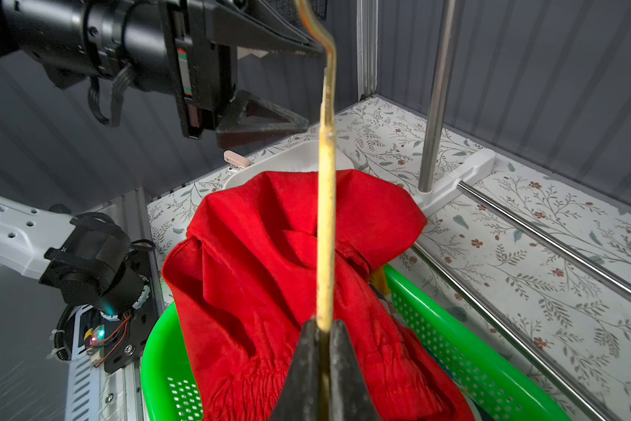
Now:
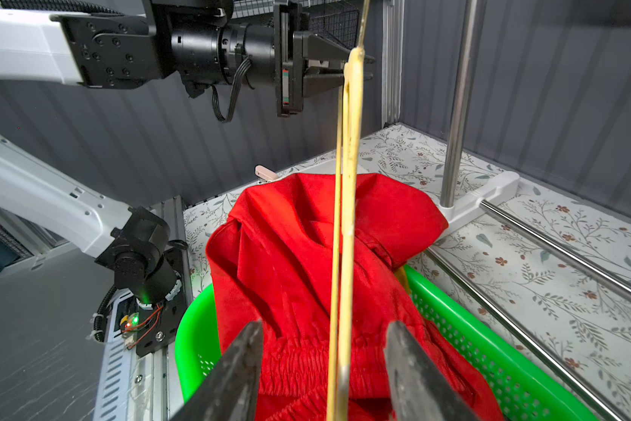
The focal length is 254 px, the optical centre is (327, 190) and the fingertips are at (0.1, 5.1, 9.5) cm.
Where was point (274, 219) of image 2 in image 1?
[239, 232]
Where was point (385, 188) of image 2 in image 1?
[362, 186]
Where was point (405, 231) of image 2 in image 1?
[382, 234]
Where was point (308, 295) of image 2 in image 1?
[280, 314]
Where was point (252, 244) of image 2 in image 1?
[216, 263]
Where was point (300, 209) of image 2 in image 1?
[267, 219]
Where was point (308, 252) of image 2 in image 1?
[279, 267]
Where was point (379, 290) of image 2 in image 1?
[356, 310]
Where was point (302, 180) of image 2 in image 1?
[271, 179]
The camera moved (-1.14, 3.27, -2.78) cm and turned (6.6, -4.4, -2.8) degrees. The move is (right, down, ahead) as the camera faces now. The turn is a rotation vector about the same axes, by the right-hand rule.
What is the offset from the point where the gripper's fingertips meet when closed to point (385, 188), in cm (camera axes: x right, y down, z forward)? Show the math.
In image 1: (362, 186)
Lens distortion: small
Without the rotation = (362, 186) rotated by (-6.6, 4.4, 2.8) degrees = (382, 218)
Disparity in y = 218 - 188 = 30 px
Pixels from centre = 218 - 190 = 28 px
Depth = (focal length * move down - pixels from centre * move ahead) / disparity = (254 * 3.27 - 28 * (-2.78)) / 30 = (830.58 - (-77.84)) / 30 = 908.42 / 30 = 30.3 cm
Right of the camera = (x - centre x) * depth / focal length = (385 - 327) * 30.3 / 254 = 6.9 cm
Down from the camera = (y - centre y) * depth / focal length = (188 - 190) * 30.3 / 254 = -0.2 cm
Offset = (right, down, depth) - fingertips = (6.9, -0.2, 30.3) - (0.1, 5.1, 9.5) = (6.8, -5.3, 20.8) cm
Would the fingertips close on that exact spot? no
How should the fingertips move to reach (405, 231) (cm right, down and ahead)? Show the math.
In image 1: (382, 234)
Lens distortion: small
Without the rotation = (382, 234) rotated by (-6.6, 4.4, 2.8) degrees = (402, 269)
Disparity in y = 269 - 231 = 38 px
Pixels from centre = 269 - 190 = 79 px
Depth = (focal length * move down - pixels from centre * move ahead) / disparity = (254 * 3.27 - 79 * (-2.78)) / 38 = (830.58 - (-219.62)) / 38 = 1050.2 / 38 = 27.6 cm
Right of the camera: about 8.5 cm
Down from the camera: about 4.2 cm
Offset = (right, down, depth) - fingertips = (8.5, 4.2, 27.6) - (0.1, 5.1, 9.5) = (8.4, -0.9, 18.1) cm
Would the fingertips close on that exact spot? no
